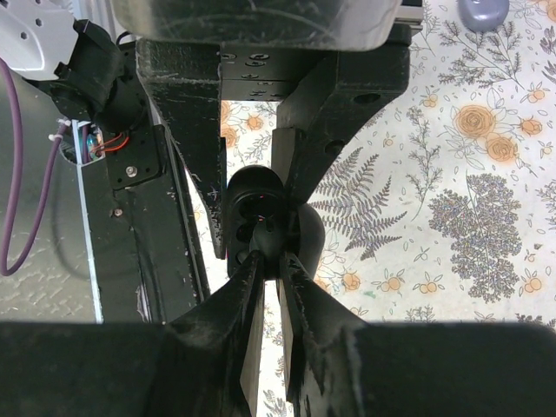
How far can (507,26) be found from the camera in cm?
43.0

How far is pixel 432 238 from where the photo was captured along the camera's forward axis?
392mm

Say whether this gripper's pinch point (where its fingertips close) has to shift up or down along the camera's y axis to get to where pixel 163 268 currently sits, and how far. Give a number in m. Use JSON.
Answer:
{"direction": "down", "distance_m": 0.052}

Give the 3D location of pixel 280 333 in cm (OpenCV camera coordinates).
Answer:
(0.2, 13.3, 39.9)

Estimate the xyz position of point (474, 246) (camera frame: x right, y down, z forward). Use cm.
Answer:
(20.0, 3.9, 38.3)

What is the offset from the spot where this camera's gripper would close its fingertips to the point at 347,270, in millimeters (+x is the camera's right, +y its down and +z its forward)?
(76, 46, 252)

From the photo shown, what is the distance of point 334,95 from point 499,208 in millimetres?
352

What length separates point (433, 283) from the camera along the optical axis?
0.38 m

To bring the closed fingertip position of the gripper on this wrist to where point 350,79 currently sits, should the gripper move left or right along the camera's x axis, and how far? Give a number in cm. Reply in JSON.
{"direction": "right", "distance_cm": 2.2}

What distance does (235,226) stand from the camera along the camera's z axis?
6.09 inches

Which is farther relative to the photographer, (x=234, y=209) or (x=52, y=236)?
(x=52, y=236)

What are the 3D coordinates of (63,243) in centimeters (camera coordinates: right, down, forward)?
(-27.5, 4.5, 47.5)

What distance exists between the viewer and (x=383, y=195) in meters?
0.41

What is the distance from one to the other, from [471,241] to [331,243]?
14.2 centimetres

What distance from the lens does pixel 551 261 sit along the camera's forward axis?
14.40 inches

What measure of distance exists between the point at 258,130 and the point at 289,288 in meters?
0.37

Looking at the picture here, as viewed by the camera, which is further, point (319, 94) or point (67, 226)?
point (67, 226)

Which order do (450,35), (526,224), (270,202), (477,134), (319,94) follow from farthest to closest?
(450,35) > (477,134) > (526,224) > (270,202) > (319,94)

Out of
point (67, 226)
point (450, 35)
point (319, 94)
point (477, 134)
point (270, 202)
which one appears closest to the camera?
point (319, 94)

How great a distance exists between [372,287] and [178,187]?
257 millimetres

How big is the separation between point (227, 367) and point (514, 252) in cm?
39.9

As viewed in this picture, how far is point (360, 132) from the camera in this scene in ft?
1.43

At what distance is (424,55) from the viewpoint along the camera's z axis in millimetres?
442

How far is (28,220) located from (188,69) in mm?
510

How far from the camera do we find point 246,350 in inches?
3.47

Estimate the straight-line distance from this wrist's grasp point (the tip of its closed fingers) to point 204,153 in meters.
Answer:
0.05

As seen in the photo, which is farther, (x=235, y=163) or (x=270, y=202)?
(x=235, y=163)
